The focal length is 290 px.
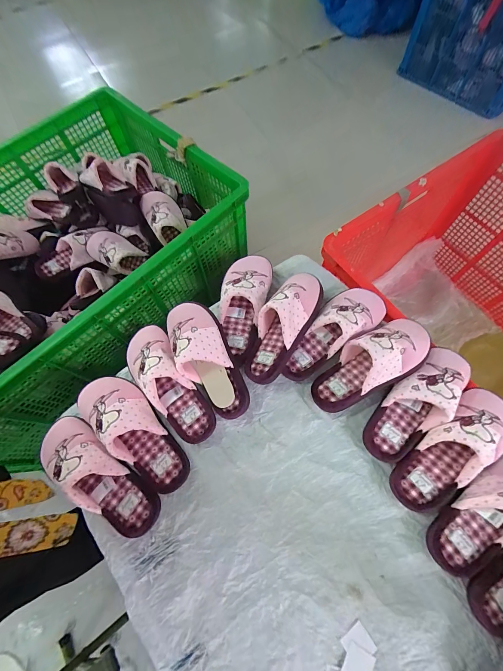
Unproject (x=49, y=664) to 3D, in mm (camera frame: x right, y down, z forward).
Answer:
(-569, 924, 823)

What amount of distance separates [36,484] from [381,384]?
501 millimetres

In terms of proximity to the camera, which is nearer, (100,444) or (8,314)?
(100,444)

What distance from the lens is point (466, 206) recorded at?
3.226ft

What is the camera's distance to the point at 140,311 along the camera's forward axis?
777 mm

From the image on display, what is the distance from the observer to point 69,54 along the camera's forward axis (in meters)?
1.59

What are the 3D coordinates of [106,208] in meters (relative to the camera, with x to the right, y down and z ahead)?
(-0.418, -0.366, 0.843)

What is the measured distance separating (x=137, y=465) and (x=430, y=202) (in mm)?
1022

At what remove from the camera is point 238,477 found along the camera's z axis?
516 millimetres

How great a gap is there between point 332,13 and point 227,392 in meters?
2.61

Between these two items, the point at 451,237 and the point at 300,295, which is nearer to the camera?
the point at 300,295

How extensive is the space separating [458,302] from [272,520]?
43.79 inches

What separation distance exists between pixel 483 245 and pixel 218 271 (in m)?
0.94

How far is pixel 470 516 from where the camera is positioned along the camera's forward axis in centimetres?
45.5

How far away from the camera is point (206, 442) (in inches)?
21.03

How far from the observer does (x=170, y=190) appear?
88.0 cm

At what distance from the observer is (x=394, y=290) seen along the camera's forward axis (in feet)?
3.97

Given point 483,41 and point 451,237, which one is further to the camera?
point 483,41

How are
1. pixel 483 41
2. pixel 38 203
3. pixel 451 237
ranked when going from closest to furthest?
pixel 38 203 → pixel 451 237 → pixel 483 41

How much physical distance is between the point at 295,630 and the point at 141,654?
0.69 meters

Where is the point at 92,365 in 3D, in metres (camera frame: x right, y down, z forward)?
(-0.419, 0.080, 0.772)

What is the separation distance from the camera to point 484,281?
108.7 cm

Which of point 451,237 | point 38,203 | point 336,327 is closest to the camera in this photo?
point 336,327
